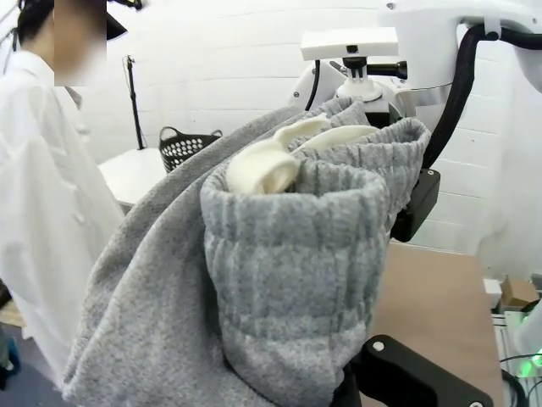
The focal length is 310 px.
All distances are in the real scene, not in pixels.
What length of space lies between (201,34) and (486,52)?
5.453 feet

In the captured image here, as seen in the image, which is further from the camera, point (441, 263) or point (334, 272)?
point (441, 263)

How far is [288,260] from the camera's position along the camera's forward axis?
3.32 inches

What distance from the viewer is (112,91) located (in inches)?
80.90

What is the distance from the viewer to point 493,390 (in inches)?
14.74

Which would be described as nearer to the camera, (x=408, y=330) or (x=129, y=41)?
(x=408, y=330)

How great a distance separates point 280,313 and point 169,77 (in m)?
2.10

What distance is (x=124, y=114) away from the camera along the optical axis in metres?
2.12

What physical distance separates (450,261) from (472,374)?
0.35 meters

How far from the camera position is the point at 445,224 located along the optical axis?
5.443ft

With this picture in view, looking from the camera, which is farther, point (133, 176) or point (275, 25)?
point (275, 25)

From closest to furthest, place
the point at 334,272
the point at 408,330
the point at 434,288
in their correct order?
the point at 334,272 → the point at 408,330 → the point at 434,288

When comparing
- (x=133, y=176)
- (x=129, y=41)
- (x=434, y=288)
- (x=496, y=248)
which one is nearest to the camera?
(x=434, y=288)

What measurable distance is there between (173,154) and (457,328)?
0.98m

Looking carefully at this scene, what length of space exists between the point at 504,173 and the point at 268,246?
183.5 centimetres

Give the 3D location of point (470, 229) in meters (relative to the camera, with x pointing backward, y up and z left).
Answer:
(-1.590, -0.139, -1.233)

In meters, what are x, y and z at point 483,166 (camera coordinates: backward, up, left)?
(-1.416, 0.225, -1.210)

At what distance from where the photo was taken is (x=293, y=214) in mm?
82

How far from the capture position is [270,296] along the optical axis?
0.284 ft

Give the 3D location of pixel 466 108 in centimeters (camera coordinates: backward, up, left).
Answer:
(-136.0, 52.9, -106.8)

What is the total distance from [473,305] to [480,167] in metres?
1.21

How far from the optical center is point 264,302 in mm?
87

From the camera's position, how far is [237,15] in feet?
5.12
